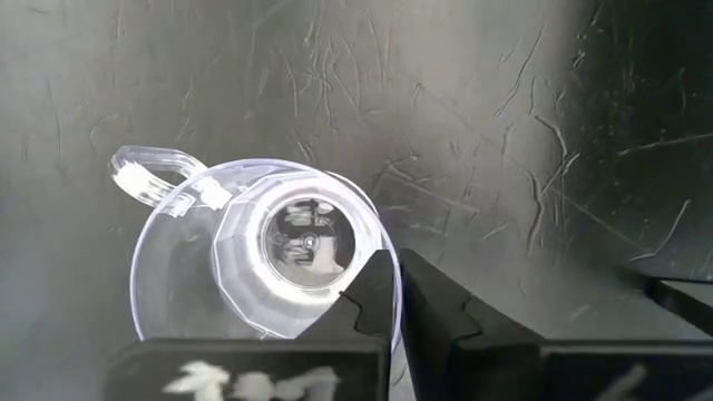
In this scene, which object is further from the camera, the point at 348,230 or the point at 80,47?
the point at 80,47

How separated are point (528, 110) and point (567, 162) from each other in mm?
30

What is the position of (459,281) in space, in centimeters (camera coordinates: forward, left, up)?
(17.4, -5.0, -3.8)

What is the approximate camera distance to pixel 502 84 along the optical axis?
0.548 feet

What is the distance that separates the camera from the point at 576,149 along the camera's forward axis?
0.545 feet

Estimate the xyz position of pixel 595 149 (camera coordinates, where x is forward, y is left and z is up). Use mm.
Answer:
(165, -110, 25)

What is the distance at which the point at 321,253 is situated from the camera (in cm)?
16.2

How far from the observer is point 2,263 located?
0.634 ft

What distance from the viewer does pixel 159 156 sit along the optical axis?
182 millimetres

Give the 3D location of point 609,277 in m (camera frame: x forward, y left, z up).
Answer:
(0.168, -0.119, -0.035)

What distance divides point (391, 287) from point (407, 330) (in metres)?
0.016

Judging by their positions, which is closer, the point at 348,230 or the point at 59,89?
the point at 348,230

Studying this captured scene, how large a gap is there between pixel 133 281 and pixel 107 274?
0.016 m

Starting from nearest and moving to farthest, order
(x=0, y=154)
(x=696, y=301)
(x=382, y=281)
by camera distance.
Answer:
(x=382, y=281)
(x=696, y=301)
(x=0, y=154)

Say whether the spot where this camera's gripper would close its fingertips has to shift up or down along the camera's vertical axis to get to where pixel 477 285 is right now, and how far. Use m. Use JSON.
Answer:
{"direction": "down", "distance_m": 0.021}

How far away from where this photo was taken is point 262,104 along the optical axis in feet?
0.579

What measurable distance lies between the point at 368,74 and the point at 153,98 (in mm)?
109

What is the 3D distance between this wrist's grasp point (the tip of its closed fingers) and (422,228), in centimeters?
6.8

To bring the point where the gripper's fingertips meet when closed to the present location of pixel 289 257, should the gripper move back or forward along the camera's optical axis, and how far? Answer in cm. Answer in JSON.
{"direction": "forward", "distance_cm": 5.1}

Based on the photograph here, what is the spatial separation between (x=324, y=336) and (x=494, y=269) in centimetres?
13.5

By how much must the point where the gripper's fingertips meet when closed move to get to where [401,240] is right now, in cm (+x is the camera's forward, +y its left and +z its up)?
(6.6, -1.1, 0.1)

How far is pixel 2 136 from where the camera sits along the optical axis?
189mm

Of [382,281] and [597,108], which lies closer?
[382,281]

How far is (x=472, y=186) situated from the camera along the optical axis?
17.1 centimetres

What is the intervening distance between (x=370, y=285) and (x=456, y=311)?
0.020 meters

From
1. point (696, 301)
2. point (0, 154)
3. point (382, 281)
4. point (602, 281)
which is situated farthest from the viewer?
point (0, 154)

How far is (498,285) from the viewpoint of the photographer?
172mm
